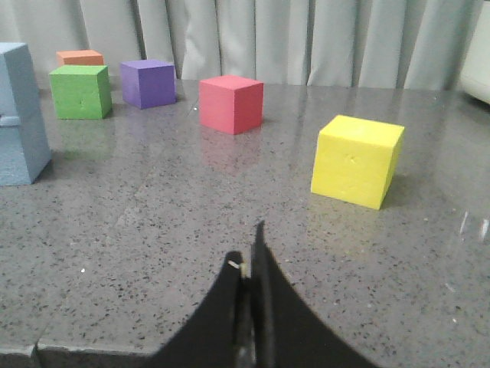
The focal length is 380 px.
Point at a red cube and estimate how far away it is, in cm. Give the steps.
Position in the image: (230, 99)
Edges: (200, 104), (262, 104)
Apparent size = 262 − 200 = 62 px
Actual size ≈ 8.2 cm
Distance = focal length × actual size ÷ apparent size = 380 × 8.2 ÷ 62 = 50.3 cm
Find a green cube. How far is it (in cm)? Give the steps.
Position in the image: (80, 87)
Edges: (80, 65), (80, 119)
Apparent size = 119 − 65 = 54 px
Actual size ≈ 7.3 cm
Distance = focal length × actual size ÷ apparent size = 380 × 7.3 ÷ 54 = 51.4 cm
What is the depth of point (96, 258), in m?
0.257
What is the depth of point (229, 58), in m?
0.744
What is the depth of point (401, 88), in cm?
75.3
